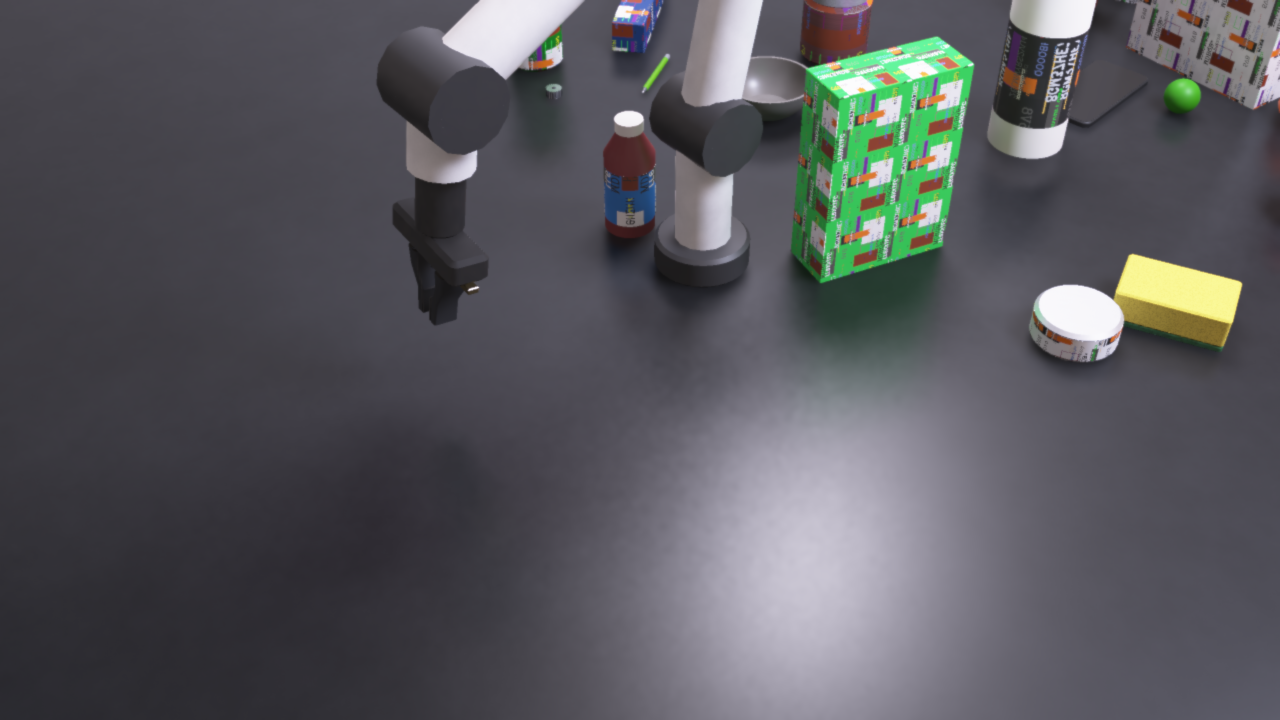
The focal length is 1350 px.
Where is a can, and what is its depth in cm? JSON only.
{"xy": [1076, 323], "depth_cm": 129.7}
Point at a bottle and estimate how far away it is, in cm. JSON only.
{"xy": [629, 178], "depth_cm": 141.4}
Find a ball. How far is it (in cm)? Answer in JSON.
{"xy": [1182, 96], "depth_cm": 162.6}
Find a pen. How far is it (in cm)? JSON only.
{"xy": [655, 73], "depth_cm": 172.3}
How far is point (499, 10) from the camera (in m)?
1.08
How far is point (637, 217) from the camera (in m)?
1.45
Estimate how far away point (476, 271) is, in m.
1.15
